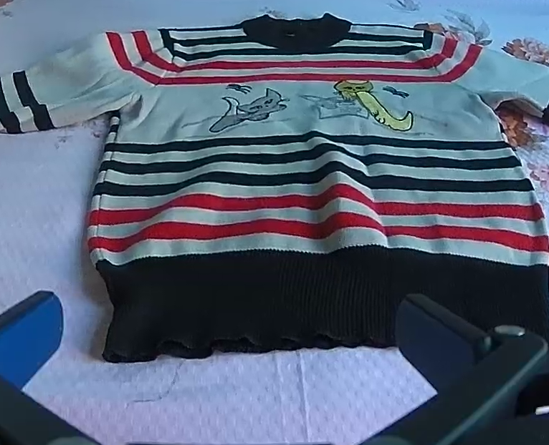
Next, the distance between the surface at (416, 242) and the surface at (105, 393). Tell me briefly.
Somewhere around 28.1 centimetres.
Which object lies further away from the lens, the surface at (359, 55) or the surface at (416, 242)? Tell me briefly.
the surface at (359, 55)
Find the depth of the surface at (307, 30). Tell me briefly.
76.0 centimetres from the camera.
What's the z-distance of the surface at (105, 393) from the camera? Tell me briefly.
34.6 centimetres from the camera.
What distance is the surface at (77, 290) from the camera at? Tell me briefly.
Somewhere near 41.1 centimetres.
